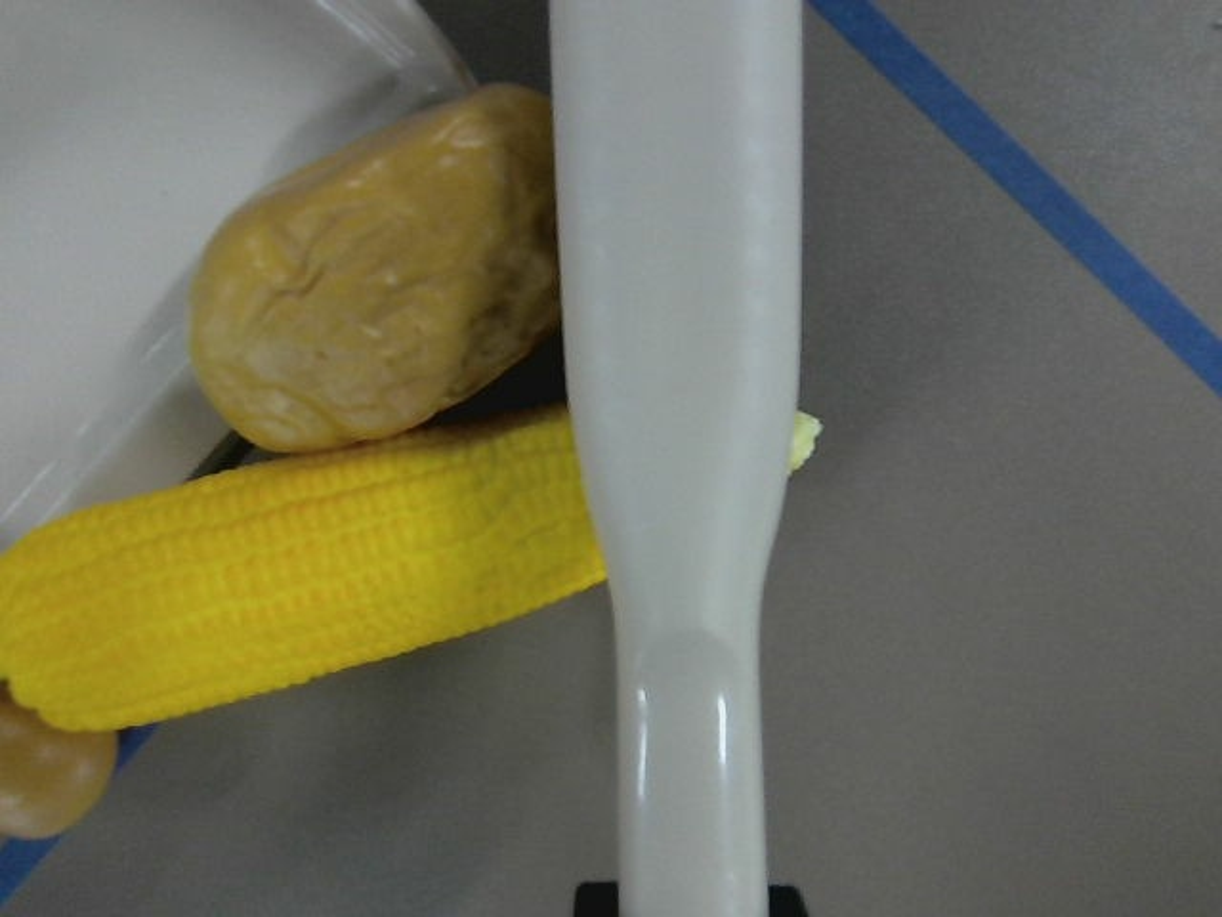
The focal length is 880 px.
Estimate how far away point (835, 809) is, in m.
0.23
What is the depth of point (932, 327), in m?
0.22
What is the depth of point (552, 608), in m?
0.23
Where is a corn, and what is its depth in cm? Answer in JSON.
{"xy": [273, 574], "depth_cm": 17.6}
